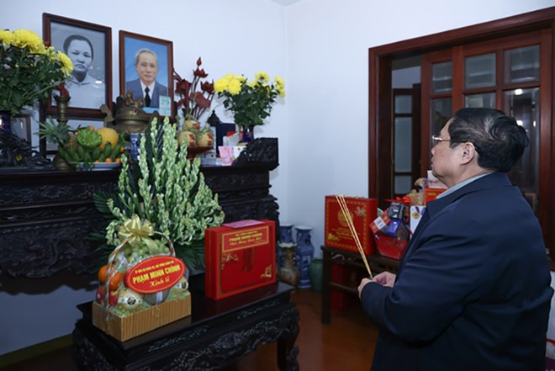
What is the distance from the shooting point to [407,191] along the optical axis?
5.21m

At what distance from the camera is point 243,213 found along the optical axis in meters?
2.57

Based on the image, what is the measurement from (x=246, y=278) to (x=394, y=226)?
1.16 meters

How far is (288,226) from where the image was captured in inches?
149

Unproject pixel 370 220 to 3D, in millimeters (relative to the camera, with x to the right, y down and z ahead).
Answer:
(668, 254, 2826)

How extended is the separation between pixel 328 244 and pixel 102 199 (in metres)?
1.77

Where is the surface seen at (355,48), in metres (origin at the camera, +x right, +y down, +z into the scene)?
(0.67, -1.18, 3.38)

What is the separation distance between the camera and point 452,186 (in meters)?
1.28

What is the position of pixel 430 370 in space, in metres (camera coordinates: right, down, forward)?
(0.46, 0.55, 1.17)

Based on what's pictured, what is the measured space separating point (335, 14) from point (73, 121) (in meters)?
2.35

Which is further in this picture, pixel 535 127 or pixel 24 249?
pixel 535 127

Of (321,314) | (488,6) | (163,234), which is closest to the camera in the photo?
(163,234)

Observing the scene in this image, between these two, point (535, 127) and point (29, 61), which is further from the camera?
point (535, 127)

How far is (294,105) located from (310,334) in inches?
85.1

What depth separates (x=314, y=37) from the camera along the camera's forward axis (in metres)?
3.69

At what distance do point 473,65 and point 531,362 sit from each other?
2.33 m

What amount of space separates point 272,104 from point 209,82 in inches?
30.0

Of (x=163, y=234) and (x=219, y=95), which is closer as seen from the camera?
(x=163, y=234)

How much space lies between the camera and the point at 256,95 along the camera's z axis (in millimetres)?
2701

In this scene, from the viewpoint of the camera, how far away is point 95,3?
2.62 m

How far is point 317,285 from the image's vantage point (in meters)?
3.64

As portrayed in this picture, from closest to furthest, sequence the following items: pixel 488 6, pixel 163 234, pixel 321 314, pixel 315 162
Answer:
pixel 163 234, pixel 488 6, pixel 321 314, pixel 315 162

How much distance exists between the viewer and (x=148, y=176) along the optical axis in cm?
180
